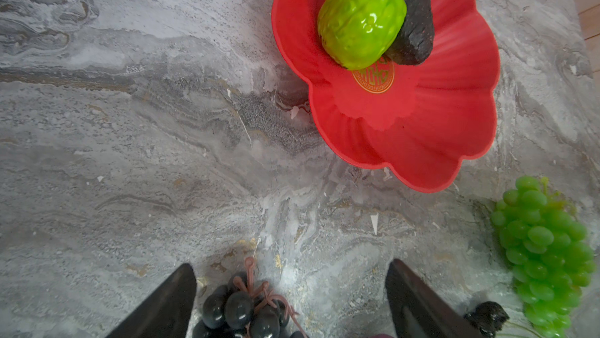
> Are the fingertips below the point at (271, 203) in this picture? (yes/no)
yes
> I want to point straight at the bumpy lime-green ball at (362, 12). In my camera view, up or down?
up
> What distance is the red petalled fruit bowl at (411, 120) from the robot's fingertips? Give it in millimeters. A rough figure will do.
227 millimetres
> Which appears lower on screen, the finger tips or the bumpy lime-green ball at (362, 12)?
the finger tips
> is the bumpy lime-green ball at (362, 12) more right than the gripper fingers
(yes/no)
yes
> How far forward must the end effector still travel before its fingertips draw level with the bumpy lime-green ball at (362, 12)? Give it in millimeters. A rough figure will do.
140 millimetres
